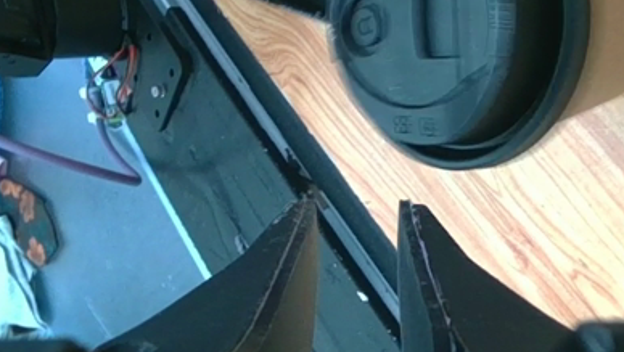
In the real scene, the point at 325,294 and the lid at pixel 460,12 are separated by 10.5 inches, point to point.
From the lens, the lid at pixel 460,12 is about 6.8 inches away.
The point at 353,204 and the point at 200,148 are 6.0 inches apart.
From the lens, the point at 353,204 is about 15.2 inches away.
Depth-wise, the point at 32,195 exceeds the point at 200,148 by 10.9 inches.
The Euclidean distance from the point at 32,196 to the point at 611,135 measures 26.0 inches.
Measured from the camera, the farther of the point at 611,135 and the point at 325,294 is the point at 325,294.
